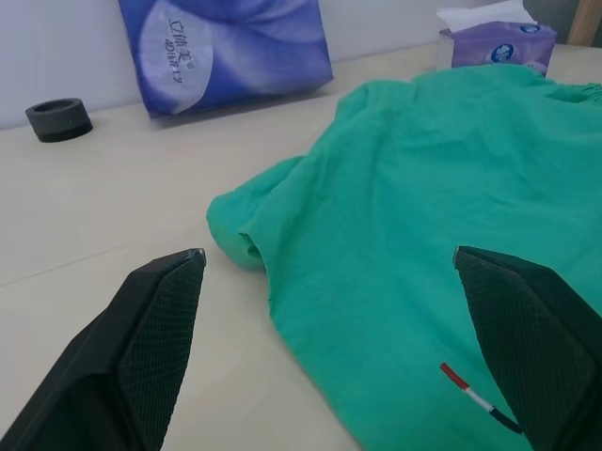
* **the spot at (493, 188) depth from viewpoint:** 22.5 cm.
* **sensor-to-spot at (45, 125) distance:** 42.0 cm.
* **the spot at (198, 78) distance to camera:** 41.5 cm.
